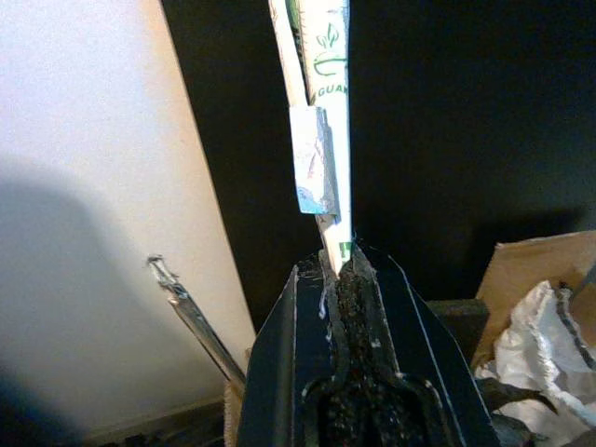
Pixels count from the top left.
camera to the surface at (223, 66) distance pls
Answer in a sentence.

Seen from the camera, the surface at (223, 66) lies at a depth of 26.2 cm.

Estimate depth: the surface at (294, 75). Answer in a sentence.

In this image, the depth of the surface at (294, 75) is roughly 8.4 cm.

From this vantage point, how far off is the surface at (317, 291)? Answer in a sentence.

The distance from the camera to the surface at (317, 291) is 7.8 cm.

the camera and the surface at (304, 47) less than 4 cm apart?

no

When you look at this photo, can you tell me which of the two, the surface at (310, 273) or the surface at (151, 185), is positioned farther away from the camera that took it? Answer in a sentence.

From the camera's viewpoint, the farther of the surface at (310, 273) and the surface at (151, 185) is the surface at (151, 185).

